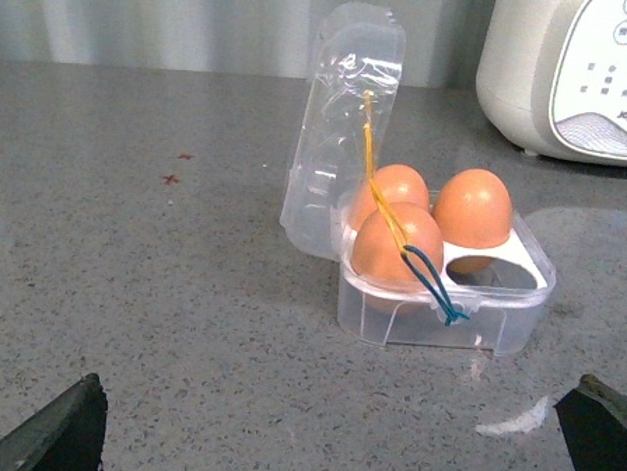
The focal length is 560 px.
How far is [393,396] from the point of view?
236 mm

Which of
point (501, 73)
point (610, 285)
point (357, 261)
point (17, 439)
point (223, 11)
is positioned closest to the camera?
point (17, 439)

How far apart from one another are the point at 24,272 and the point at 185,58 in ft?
1.593

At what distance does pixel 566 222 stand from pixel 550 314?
127 mm

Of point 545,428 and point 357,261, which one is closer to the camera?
point 545,428

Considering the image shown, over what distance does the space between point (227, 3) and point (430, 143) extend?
12.84 inches

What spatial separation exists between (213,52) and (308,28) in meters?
0.122

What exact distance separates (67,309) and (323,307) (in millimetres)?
128

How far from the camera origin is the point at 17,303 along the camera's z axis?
269 mm

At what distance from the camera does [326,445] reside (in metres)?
0.209

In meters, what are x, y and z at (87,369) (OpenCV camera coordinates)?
(-0.098, 0.058, 0.233)

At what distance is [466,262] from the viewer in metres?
0.280

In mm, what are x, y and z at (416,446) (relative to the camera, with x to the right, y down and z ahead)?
(40, 82, 213)

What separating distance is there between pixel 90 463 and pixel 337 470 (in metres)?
0.130

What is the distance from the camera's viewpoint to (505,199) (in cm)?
29.7

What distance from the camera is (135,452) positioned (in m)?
0.198

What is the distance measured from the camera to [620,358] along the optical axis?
273 millimetres

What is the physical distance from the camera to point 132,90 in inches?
24.67

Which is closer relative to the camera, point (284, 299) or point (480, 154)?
point (284, 299)

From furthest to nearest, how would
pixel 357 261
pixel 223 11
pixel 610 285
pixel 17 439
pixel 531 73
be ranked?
pixel 223 11, pixel 531 73, pixel 610 285, pixel 357 261, pixel 17 439

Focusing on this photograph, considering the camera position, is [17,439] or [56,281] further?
[56,281]

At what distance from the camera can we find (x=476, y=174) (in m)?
0.309

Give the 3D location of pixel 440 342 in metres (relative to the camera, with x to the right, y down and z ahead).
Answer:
(0.061, 0.052, 0.270)
